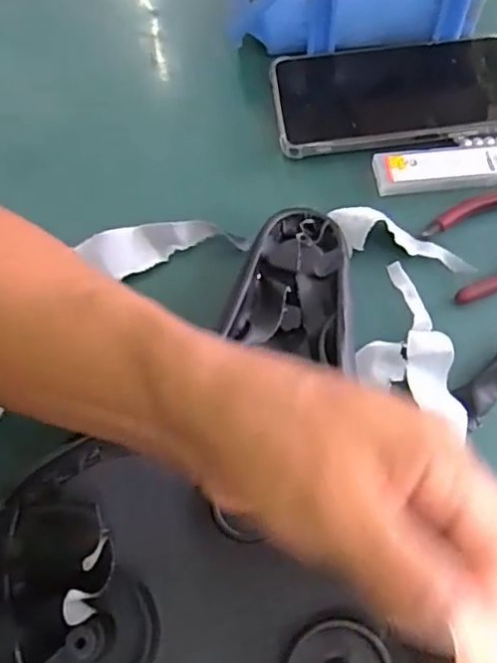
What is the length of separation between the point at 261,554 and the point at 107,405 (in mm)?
91

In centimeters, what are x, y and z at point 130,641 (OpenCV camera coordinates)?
(-4.0, 10.8, 25.1)

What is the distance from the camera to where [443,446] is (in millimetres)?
191

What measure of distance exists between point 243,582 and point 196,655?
0.03 m

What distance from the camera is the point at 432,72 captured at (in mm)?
427

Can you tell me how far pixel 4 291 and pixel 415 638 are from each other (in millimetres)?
172

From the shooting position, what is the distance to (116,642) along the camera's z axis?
250 millimetres

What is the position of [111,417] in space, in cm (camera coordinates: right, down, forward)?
(-4.6, 2.7, 23.1)

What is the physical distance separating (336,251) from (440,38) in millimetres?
198

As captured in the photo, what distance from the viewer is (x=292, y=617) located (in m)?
0.26

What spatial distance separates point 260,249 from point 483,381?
0.435ft

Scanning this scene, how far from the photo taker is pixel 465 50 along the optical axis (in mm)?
408

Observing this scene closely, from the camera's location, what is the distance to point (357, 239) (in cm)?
34.6

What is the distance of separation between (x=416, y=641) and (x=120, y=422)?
117mm

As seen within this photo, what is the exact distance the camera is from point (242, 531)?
0.27 meters

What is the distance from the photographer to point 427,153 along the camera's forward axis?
0.37 m

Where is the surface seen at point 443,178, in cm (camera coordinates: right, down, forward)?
(12.0, -9.4, 36.4)

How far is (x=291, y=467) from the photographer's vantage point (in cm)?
18.2
